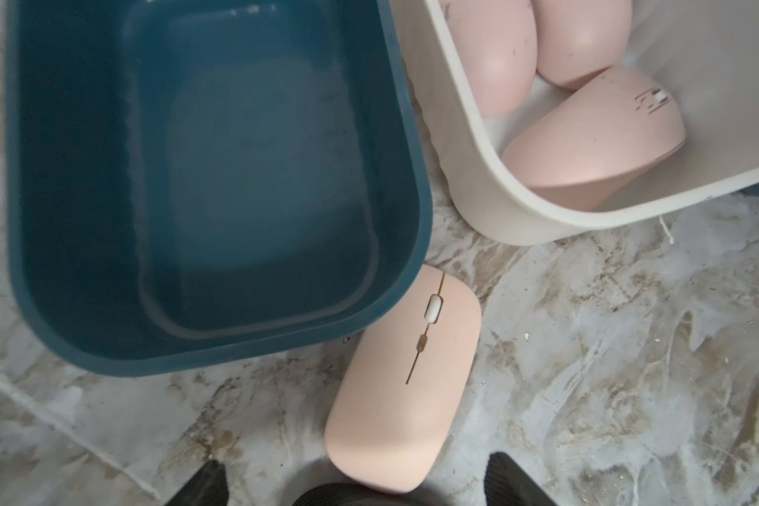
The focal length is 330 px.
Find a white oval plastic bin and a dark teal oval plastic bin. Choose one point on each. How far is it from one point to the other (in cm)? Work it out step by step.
White oval plastic bin: at (718, 42), depth ≈ 16.7 cm
Dark teal oval plastic bin: at (219, 194), depth ≈ 19.3 cm
Gap across the image ≈ 27.1 cm
Depth gap = 19.3 - 16.7 = 2.6 cm
Distance = √(gap across the image² + depth gap²) = √(27.1² + 2.6²) = 27.2 cm
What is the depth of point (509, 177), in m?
0.133
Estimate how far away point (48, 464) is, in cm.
16.9
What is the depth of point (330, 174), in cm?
19.7
